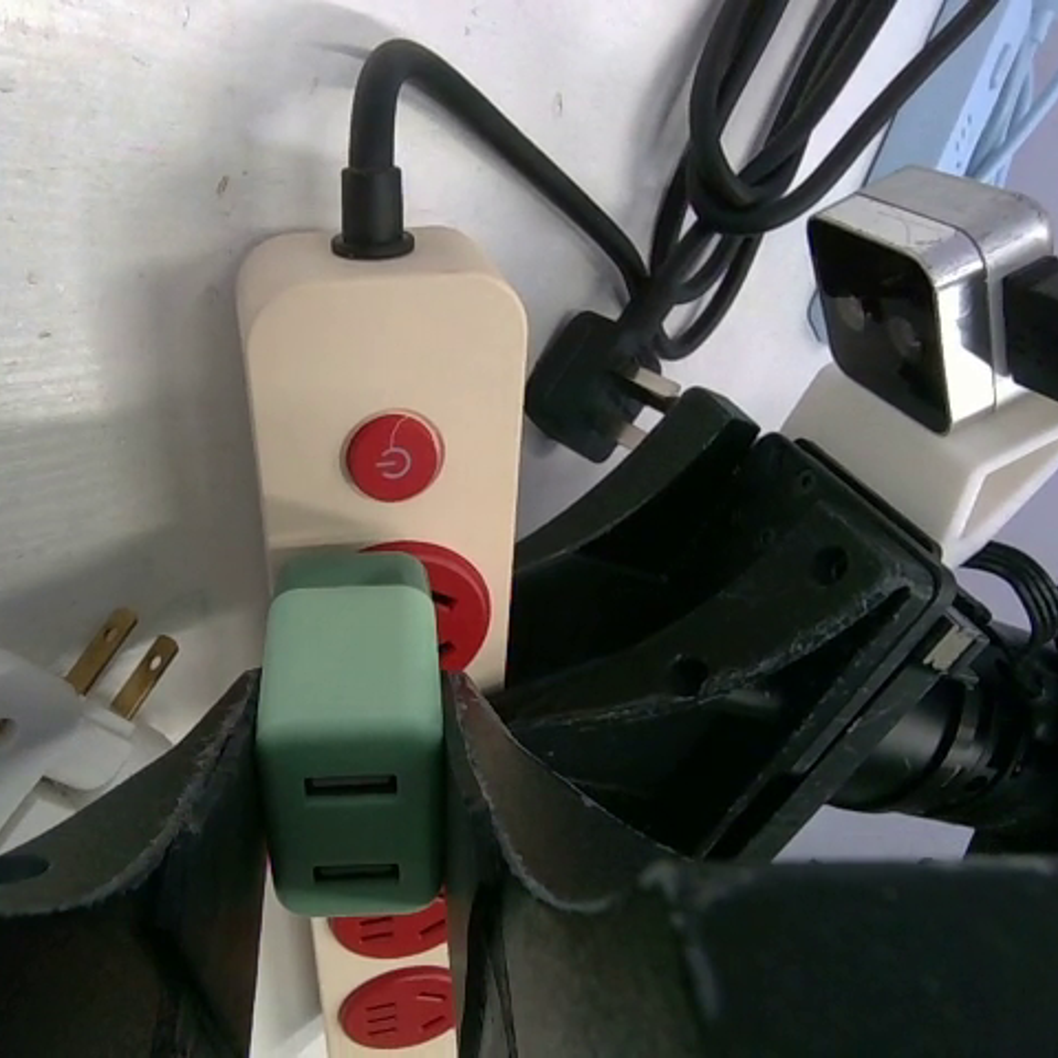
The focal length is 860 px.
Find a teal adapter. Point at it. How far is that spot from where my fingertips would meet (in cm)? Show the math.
Where the fingertips would meet: at (361, 678), depth ≈ 14.8 cm
Teal adapter: at (353, 688), depth ≈ 12.1 cm
Ahead = object depth − fingertip depth = 12.1 − 14.8 = -2.7 cm
Right of the fingertips ≈ 0.0 cm
Down from the fingertips ≈ -0.3 cm
Straight-line distance = √(ahead² + right² + down²) = √((-2.7)² + 0.0² + (-0.3)²) = 2.7 cm
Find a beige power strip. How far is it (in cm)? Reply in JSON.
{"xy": [386, 364], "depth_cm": 13.7}
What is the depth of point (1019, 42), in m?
0.392
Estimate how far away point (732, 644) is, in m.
0.160
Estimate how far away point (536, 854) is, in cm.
7.2
